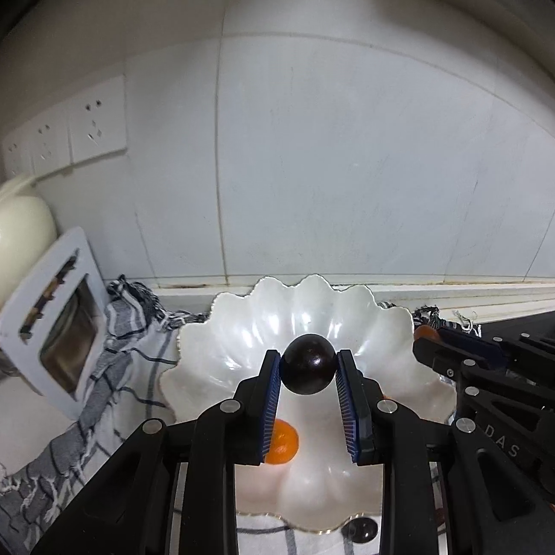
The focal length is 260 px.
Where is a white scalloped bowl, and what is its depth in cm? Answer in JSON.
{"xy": [319, 490], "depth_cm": 18.6}
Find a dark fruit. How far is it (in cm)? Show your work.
Position in the image: (307, 363)
Endpoints: (280, 364), (336, 364)
Span in pixels = 336 - 280 = 56 px
True span: about 2.5 cm
Depth = focal length * true span / span in pixels = 260 * 2.5 / 56 = 11.6 cm
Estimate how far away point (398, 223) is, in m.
0.322
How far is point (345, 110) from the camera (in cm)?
22.5
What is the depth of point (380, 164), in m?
0.269
